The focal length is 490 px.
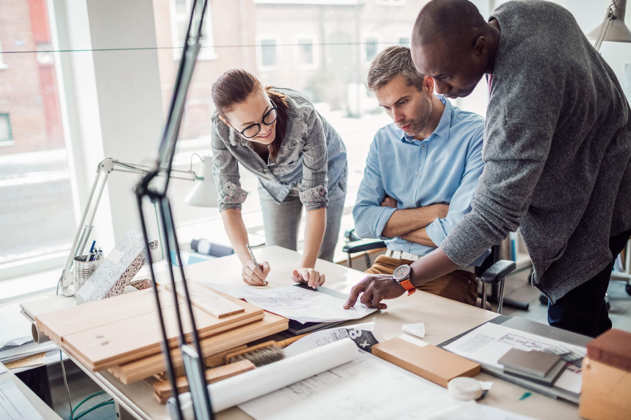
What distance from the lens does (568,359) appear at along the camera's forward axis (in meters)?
0.97

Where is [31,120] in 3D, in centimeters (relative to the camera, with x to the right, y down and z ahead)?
(-133, -42, 230)

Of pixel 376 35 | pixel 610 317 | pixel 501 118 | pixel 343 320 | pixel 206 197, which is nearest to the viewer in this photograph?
pixel 501 118

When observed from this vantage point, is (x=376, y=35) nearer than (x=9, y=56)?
No

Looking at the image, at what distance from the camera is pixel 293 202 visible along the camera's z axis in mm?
2189

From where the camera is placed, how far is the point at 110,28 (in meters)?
2.15

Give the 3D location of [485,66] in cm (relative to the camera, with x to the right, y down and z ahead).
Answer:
(38, -32, 111)

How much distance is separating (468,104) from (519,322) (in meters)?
3.03

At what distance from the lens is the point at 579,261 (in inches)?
49.2

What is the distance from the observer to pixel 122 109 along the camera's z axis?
226 centimetres

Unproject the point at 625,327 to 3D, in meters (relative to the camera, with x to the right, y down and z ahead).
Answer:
(1.77, 0.67, 2.82)

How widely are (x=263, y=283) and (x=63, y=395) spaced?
1.35 m

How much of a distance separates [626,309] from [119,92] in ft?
10.5

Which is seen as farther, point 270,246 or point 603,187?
point 270,246

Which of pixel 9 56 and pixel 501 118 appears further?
pixel 9 56

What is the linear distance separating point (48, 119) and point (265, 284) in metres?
1.52

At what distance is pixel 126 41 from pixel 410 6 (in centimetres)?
227

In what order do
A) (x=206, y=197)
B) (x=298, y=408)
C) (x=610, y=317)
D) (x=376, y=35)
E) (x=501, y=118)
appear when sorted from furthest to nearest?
(x=376, y=35) → (x=610, y=317) → (x=206, y=197) → (x=501, y=118) → (x=298, y=408)

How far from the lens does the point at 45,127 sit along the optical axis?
2.35 metres

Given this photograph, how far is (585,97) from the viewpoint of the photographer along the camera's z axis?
3.51ft

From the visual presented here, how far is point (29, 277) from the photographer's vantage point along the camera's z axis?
7.91ft

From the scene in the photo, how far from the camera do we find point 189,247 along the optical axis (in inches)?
110

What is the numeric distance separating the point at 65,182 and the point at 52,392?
39.5 inches
